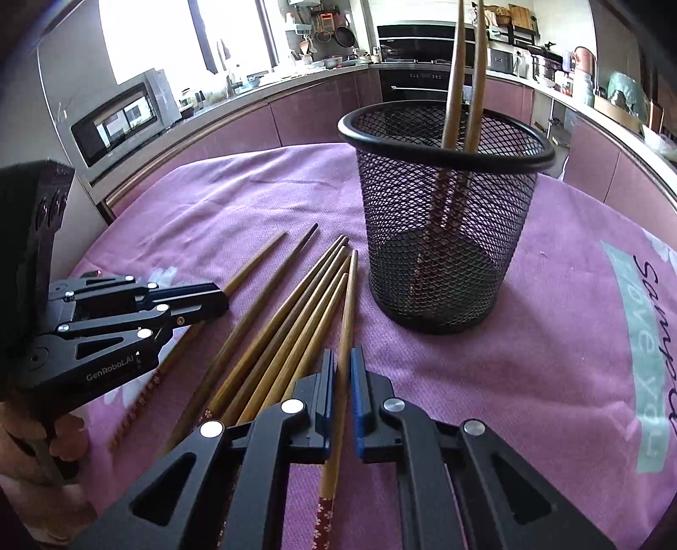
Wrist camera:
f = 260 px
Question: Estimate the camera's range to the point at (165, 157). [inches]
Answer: 20.2 in.

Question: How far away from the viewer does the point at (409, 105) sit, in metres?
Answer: 0.108 m.

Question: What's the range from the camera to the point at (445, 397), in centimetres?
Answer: 10.8 cm.

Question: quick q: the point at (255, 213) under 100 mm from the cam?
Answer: No.

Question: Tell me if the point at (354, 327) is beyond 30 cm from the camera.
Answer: No.

